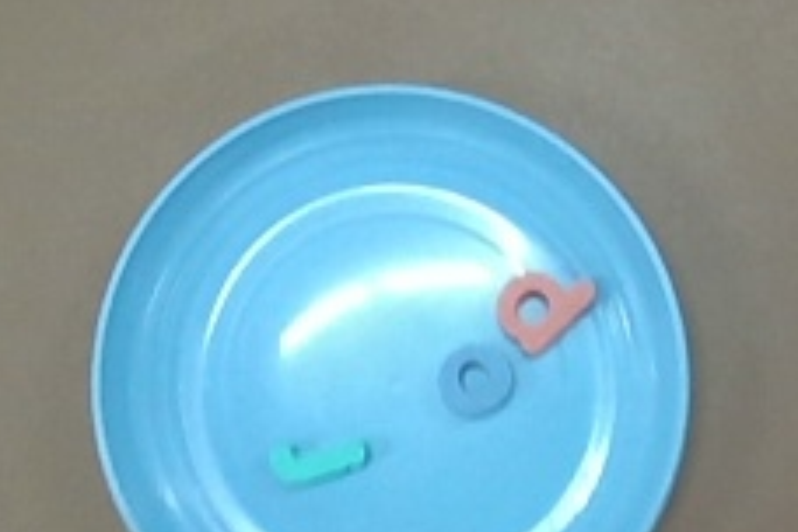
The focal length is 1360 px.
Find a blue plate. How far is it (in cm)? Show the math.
Position in the image: (386, 495)
Edges: (96, 385), (687, 385)
Size in the image = 687 − 96 = 591 px
Actual size ≈ 19.7 cm
Depth = focal length × actual size / size in the image = 1360 × 19.7 / 591 = 45.3 cm
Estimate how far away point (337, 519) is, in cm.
46.4
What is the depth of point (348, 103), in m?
0.451
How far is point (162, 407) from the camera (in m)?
0.459
